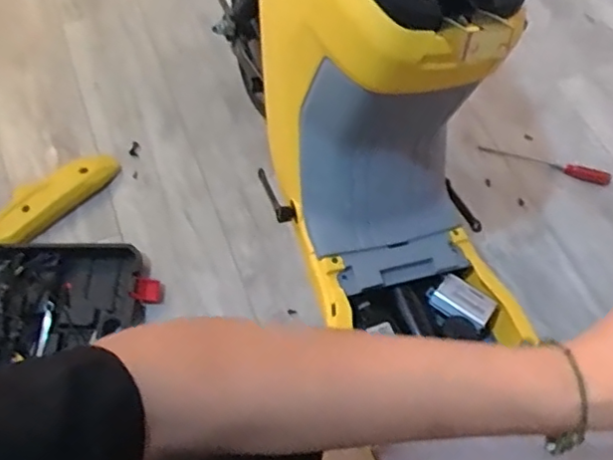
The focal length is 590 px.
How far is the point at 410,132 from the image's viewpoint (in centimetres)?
77.1

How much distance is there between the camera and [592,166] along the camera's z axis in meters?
1.230

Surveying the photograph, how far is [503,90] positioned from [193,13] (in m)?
0.764

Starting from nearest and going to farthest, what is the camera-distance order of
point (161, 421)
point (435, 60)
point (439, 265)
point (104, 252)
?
1. point (161, 421)
2. point (435, 60)
3. point (439, 265)
4. point (104, 252)

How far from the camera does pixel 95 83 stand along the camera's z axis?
137.1cm

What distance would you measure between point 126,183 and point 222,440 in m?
0.936

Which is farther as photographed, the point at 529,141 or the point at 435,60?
the point at 529,141

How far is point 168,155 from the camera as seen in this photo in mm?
1172

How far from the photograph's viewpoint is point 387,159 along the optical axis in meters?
0.789

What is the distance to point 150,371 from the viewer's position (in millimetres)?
302

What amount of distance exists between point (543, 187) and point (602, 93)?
29.9 centimetres

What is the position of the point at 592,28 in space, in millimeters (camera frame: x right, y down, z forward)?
(635, -448, 1360)

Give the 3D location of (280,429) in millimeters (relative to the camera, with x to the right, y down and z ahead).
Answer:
(-14, 103, 305)

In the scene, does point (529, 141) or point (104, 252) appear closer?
point (104, 252)

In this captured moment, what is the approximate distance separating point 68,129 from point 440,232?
804mm

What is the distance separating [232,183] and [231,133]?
0.123 metres

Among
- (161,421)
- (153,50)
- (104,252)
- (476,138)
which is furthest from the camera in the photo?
(153,50)

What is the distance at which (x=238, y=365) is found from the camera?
304 mm

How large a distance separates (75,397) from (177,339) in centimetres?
5.8

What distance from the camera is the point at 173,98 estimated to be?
1.310 m

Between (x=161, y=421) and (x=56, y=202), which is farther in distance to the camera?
(x=56, y=202)

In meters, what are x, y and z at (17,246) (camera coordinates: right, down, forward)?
(-0.544, 0.031, 1.086)

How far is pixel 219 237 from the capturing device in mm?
1129
